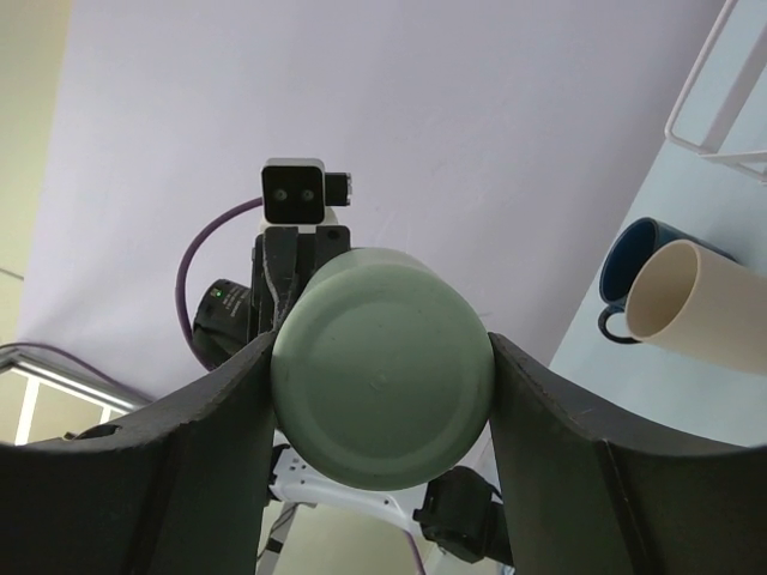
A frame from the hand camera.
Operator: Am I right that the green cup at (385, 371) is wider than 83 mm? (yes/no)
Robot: No.
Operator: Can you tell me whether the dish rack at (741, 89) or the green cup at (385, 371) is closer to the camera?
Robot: The green cup.
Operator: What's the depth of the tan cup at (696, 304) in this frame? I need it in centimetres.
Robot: About 29.8 cm.
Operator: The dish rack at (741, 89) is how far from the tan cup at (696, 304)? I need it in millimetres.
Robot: About 168 mm.
